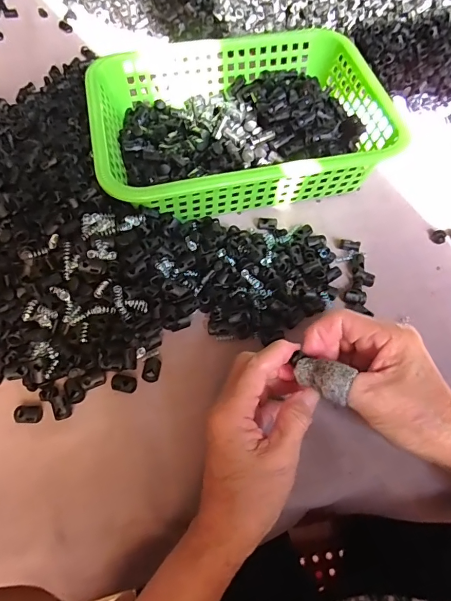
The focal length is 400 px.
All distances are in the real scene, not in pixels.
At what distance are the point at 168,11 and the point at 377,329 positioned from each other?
59.7cm

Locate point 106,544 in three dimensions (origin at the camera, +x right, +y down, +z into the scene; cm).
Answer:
(-8.7, 17.8, 29.3)

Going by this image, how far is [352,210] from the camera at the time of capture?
17.50 inches

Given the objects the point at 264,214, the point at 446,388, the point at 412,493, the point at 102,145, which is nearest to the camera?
the point at 446,388

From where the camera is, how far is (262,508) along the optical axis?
0.24 metres

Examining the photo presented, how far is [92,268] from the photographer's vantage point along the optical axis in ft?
1.09

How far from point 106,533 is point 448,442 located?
243 millimetres

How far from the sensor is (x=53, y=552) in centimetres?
29.1

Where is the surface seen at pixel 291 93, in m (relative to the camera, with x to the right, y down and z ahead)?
(0.075, -0.235, 0.456)

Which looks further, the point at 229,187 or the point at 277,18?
the point at 277,18

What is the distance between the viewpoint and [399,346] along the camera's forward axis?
10.38 inches

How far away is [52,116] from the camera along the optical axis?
1.576ft

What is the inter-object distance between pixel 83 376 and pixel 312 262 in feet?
0.76

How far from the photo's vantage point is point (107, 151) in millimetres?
383

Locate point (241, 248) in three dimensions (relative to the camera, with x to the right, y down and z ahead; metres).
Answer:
(0.015, -0.049, 0.384)

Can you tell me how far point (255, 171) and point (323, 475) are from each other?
10.50 inches

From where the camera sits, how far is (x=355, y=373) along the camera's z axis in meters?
0.26

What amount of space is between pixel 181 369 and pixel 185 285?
75mm

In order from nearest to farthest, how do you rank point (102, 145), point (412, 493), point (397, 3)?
point (412, 493)
point (102, 145)
point (397, 3)

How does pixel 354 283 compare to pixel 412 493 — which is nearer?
pixel 412 493

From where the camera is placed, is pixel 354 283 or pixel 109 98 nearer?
pixel 354 283

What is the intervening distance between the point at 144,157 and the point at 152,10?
1.211 ft

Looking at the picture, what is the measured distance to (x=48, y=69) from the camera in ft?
1.84
